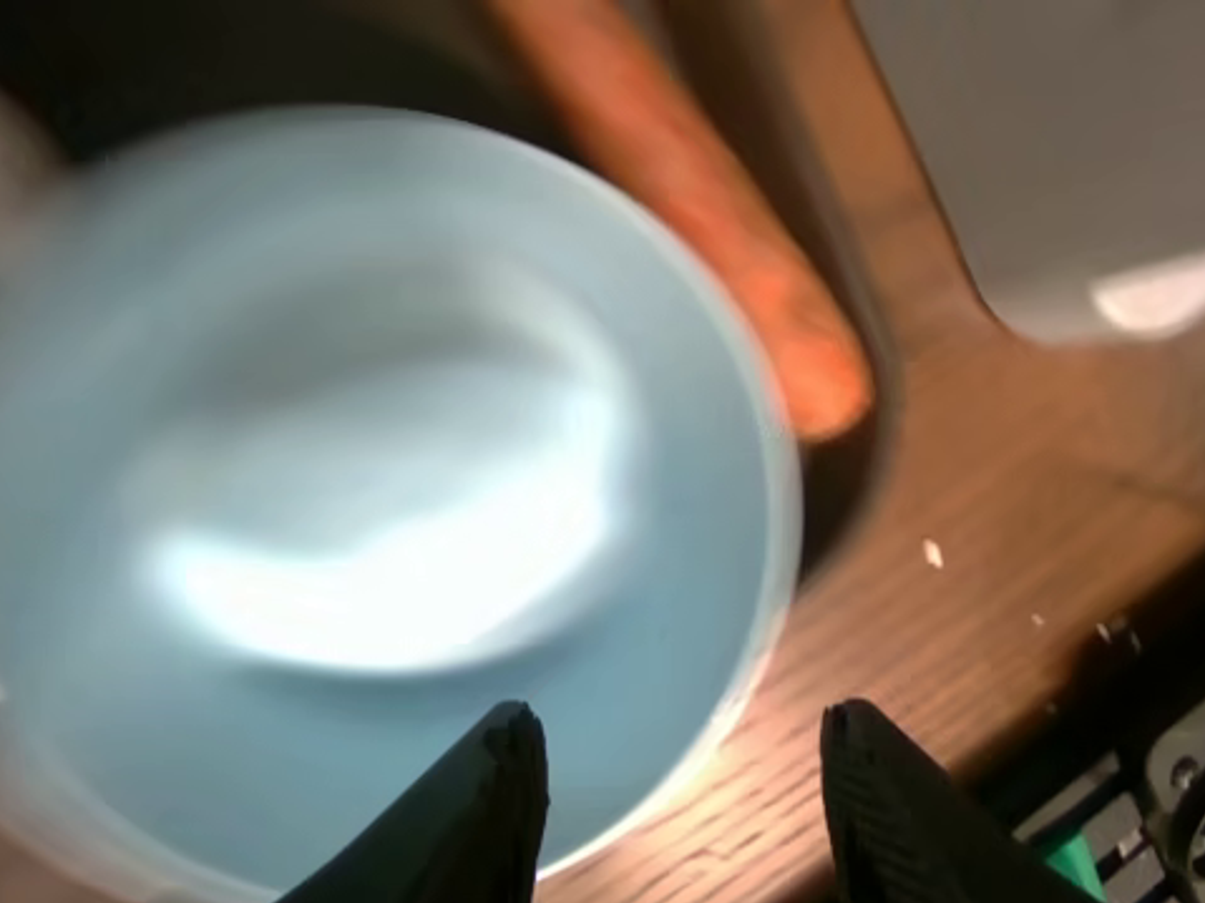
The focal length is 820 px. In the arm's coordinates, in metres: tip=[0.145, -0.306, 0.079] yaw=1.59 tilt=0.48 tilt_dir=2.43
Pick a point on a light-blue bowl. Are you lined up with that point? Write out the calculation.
Light-blue bowl: at (371, 469)
Going straight down, the gripper lands at: (549, 581)
Gap right in the image ~ -0.034 m
Gap up in the image ~ 0.024 m
Image right, in the arm's axes = (cos(yaw), sin(yaw)) = (cos(1.59), sin(1.59)) = (-0.019, 1.000)
Image up, in the arm's axes = (-sin(yaw), cos(yaw)) = (-1.000, -0.019)
Move = gap right * image right + gap up * image up = -0.034 * (-0.019, 1.000) + 0.024 * (-1.000, -0.019) = (-0.023, -0.034) m
Target = tip + move = (0.145, -0.306) + (-0.023, -0.034) = (0.122, -0.340) m
Distance to move = sqrt((-0.023)**2 + (-0.034)**2) = 0.041 m
Lined up (within 0.02 m)? 0.041 >= 0.02, so no
